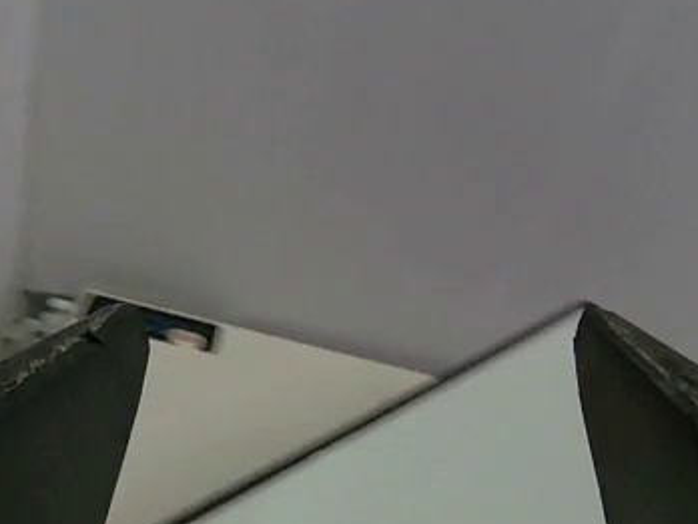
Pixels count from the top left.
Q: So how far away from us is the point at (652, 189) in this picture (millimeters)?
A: 592 millimetres.
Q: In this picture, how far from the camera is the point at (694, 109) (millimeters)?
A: 549 millimetres.
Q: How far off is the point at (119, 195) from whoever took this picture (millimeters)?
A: 629 millimetres.
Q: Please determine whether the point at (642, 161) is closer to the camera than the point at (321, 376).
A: Yes.
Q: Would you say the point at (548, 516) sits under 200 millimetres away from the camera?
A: No.
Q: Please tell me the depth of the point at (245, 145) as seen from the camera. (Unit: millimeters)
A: 594 millimetres.
